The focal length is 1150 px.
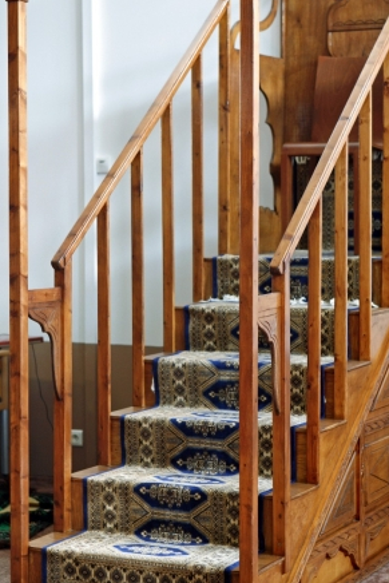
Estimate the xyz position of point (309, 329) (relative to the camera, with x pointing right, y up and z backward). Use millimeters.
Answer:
(405, -134, -4036)

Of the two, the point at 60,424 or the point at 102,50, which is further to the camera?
the point at 102,50

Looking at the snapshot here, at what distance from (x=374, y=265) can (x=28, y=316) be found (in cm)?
158

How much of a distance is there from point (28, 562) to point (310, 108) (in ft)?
9.21

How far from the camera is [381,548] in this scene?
4663 mm

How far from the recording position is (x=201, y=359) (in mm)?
4598

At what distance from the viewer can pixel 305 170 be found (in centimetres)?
561

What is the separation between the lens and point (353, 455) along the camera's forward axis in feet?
14.3

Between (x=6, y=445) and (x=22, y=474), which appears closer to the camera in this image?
(x=22, y=474)

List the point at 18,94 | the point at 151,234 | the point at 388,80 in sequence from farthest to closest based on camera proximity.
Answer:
the point at 151,234 → the point at 388,80 → the point at 18,94

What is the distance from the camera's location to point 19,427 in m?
3.91

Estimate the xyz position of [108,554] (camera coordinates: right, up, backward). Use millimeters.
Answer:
(-286, -879, -3857)

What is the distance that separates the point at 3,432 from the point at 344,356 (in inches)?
111

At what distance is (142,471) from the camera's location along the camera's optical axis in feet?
14.1

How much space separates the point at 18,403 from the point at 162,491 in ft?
1.98

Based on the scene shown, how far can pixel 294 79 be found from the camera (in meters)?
5.76

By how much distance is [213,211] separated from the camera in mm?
5827

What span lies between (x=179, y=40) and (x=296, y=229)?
95.2 inches

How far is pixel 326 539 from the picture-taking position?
4.14 meters

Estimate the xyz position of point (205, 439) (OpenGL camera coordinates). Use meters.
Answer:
(0.04, -0.55, -4.24)

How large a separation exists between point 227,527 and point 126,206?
2.50 meters

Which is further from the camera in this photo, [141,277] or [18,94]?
[141,277]

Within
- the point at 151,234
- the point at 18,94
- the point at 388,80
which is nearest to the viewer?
the point at 18,94
